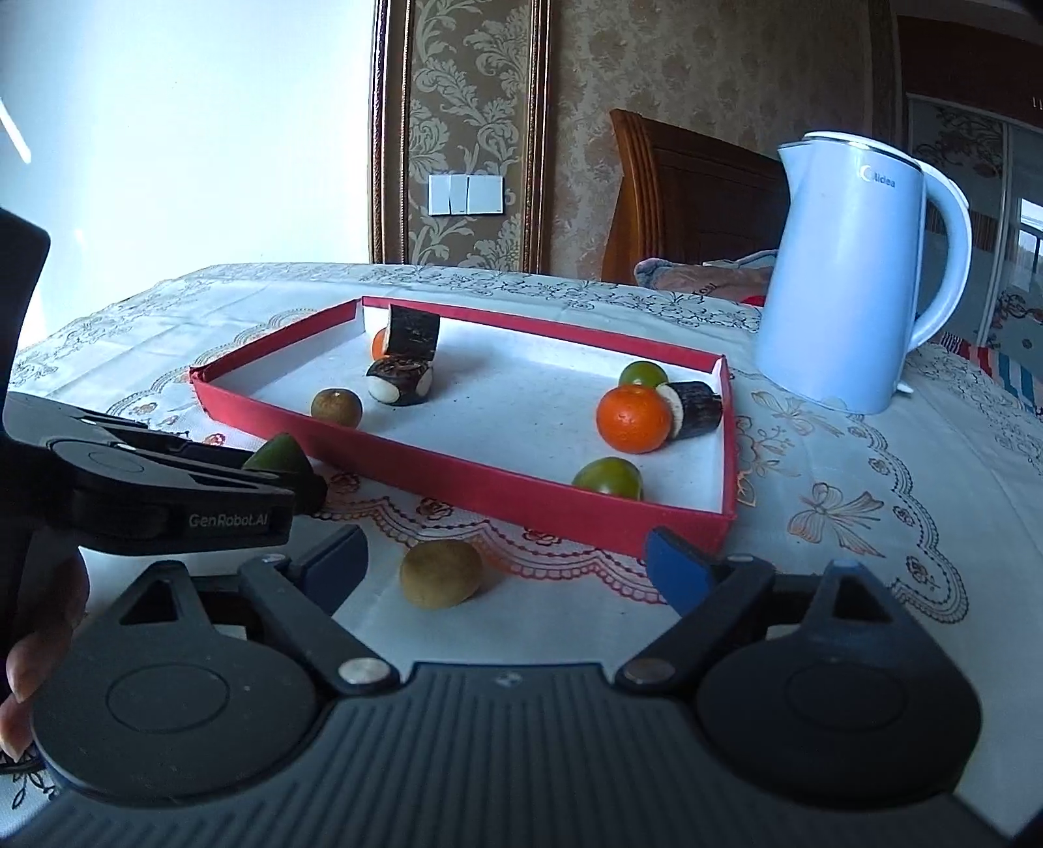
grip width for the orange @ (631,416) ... 4.3 centimeters
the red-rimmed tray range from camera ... 28.7 centimeters
